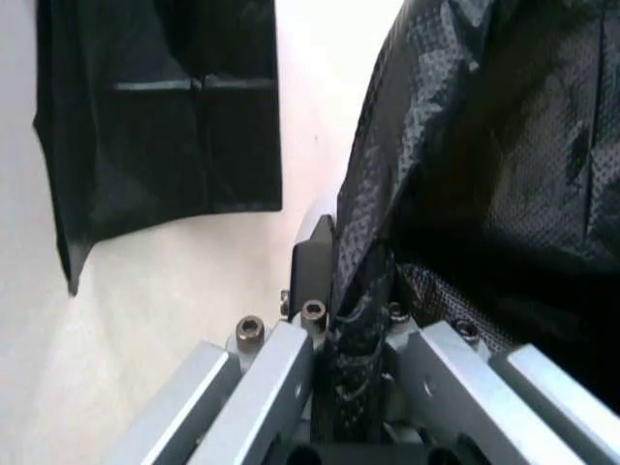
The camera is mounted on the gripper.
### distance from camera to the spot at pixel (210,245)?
42.7 cm

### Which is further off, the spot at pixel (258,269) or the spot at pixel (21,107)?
the spot at pixel (258,269)

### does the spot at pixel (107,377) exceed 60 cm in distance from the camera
nope

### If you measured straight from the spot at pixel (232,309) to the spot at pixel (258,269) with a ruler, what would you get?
5.9 cm

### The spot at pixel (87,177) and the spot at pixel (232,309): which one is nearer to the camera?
the spot at pixel (87,177)

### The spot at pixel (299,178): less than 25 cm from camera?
nope

